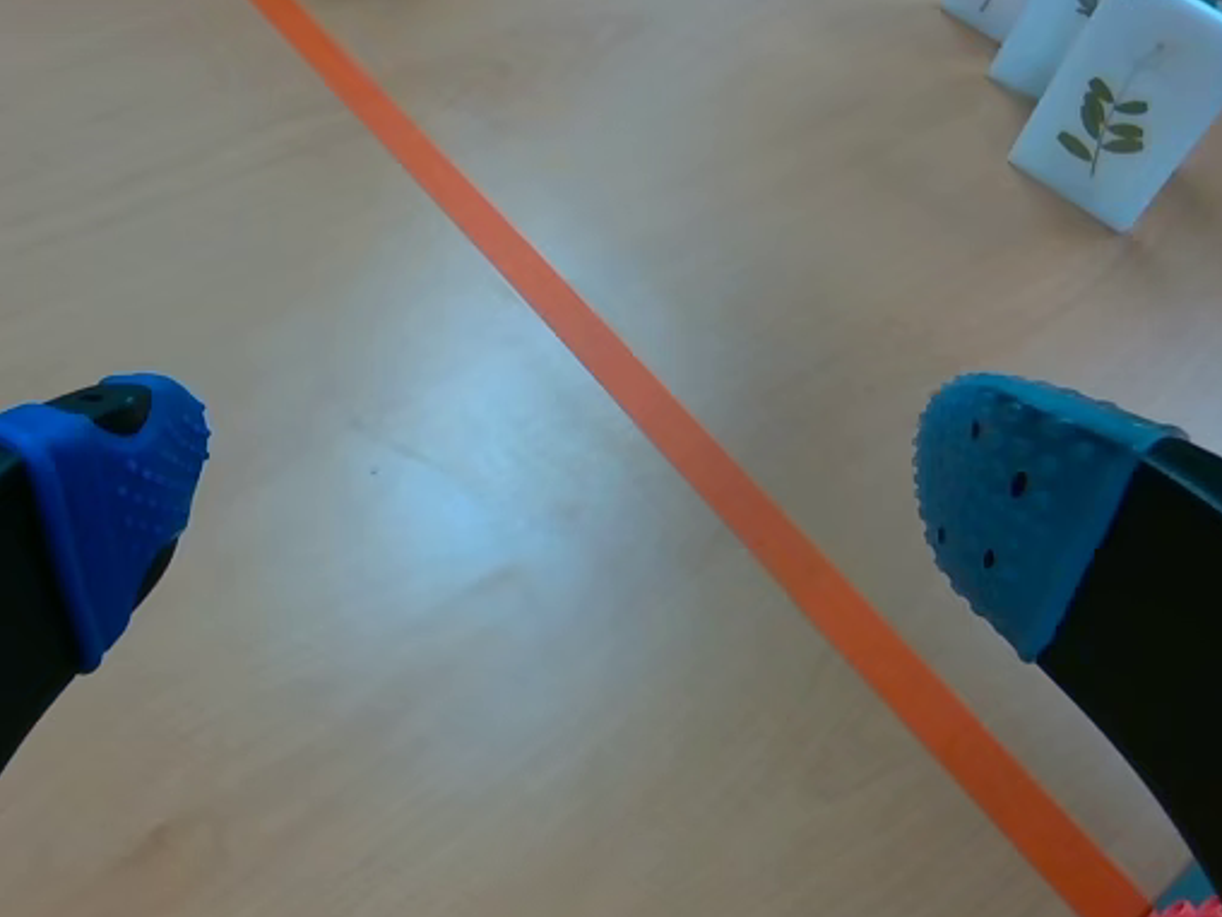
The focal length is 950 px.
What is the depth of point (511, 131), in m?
0.440
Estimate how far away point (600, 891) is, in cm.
26.2
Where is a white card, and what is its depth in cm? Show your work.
Position in the image: (1155, 66)
Edges: (1071, 201), (1199, 1)
Apparent span = √((1199 − 1071)² + (201 − 1)²) = 237 px
Real span ≈ 9.2 cm
Depth = focal length × real span / apparent span = 950 × 9.2 / 237 = 36.9 cm
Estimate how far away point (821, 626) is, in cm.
30.7
